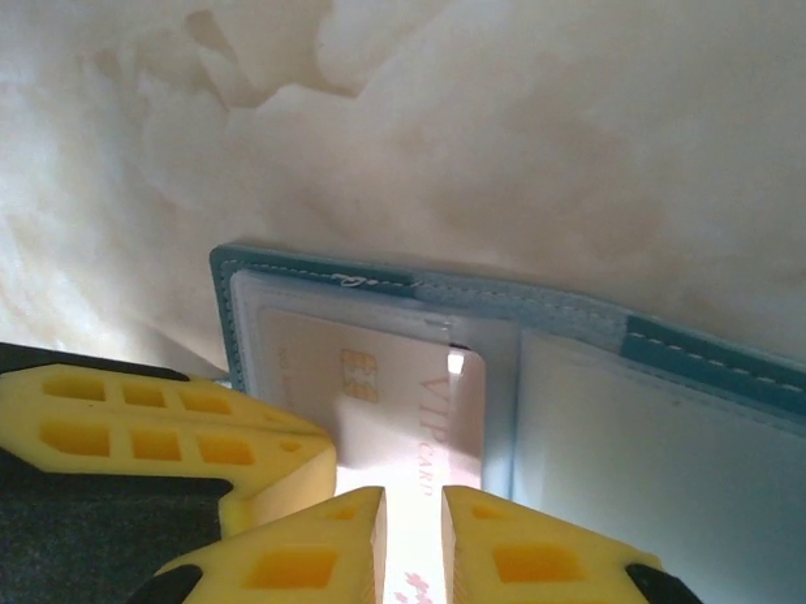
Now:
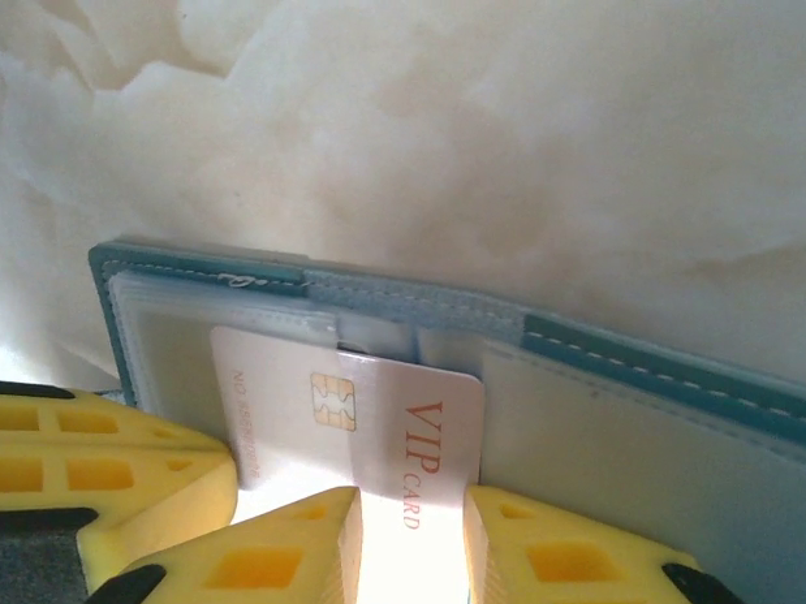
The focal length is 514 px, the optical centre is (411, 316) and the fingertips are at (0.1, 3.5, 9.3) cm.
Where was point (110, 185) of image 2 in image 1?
[235, 193]
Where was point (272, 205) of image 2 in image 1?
[389, 211]
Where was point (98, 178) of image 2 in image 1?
[225, 187]
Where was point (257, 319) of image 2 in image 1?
[364, 315]
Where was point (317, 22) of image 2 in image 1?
[447, 50]
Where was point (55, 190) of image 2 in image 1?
[183, 196]
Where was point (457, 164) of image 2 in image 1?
[570, 177]
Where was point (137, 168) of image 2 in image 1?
[263, 178]
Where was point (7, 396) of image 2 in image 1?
[134, 375]
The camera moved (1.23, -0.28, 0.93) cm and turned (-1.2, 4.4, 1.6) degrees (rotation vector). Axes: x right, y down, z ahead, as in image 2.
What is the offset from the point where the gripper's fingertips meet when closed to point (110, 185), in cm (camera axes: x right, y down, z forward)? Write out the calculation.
In image 1: (235, 193)
Lens distortion: small
Without the rotation = (235, 193) rotated by (1.2, -4.4, -1.6) degrees = (185, 183)
Shift in x = 185 - 110 = 75 px
Pixels from centre = 185 - 411 = -226 px
Depth = (focal length * move right - pixels from centre * move ahead) / shift = (514 * 1.23 - (-226) * 0.93) / 75 = (632.22 - (-210.18)) / 75 = 842.4 / 75 = 11.2 cm
Right of the camera = (x - centre x) * depth / focal length = (110 - 411) * 11.2 / 514 = -6.6 cm
Down from the camera = (y - centre y) * depth / focal length = (185 - 316) * 11.2 / 514 = -2.9 cm
Offset = (right, down, depth) - fingertips = (-6.6, -2.9, 11.2) - (0.1, 3.5, 9.3) = (-6.7, -6.4, 1.9) cm
If I closed now, would that point be between the fingertips? no
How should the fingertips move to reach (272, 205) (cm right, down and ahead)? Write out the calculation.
In image 1: (389, 211)
Lens distortion: small
Without the rotation = (389, 211) rotated by (1.2, -4.4, -1.6) degrees = (346, 200)
Shift in x = 346 - 272 = 74 px
Pixels from centre = 346 - 411 = -65 px
Depth = (focal length * move right - pixels from centre * move ahead) / shift = (514 * 1.23 - (-65) * 0.93) / 74 = (632.22 - (-60.45)) / 74 = 692.67 / 74 = 9.4 cm
Right of the camera = (x - centre x) * depth / focal length = (272 - 411) * 9.4 / 514 = -2.5 cm
Down from the camera = (y - centre y) * depth / focal length = (205 - 316) * 9.4 / 514 = -2.0 cm
Offset = (right, down, depth) - fingertips = (-2.5, -2.0, 9.4) - (0.1, 3.5, 9.3) = (-2.6, -5.5, 0.1) cm
If I closed now, would that point be between the fingertips? no
